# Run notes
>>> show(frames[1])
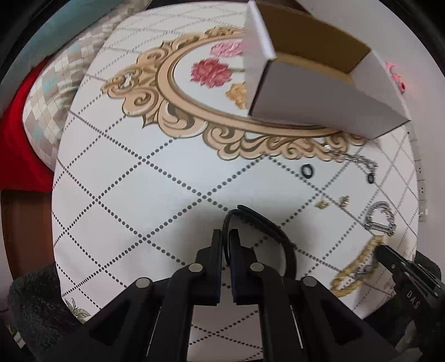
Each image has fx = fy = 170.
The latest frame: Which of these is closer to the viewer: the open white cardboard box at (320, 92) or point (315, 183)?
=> the open white cardboard box at (320, 92)
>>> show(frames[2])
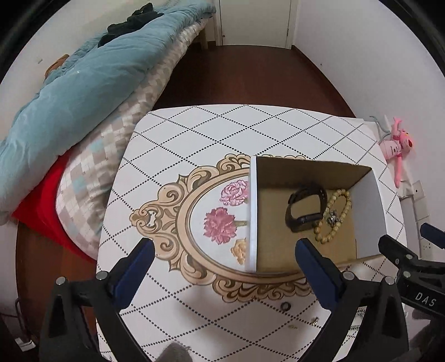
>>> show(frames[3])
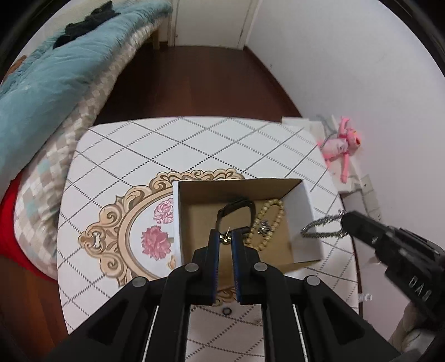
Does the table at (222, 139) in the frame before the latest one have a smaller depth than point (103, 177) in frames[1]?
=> no
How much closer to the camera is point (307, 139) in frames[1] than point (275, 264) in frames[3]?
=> 9.0 cm
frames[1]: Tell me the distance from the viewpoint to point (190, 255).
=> approx. 13.1 cm
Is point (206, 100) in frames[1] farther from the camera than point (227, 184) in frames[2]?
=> no
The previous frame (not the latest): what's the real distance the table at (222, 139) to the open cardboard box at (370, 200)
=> approx. 25.4 cm
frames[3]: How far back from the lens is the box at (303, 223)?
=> approx. 22.7 cm
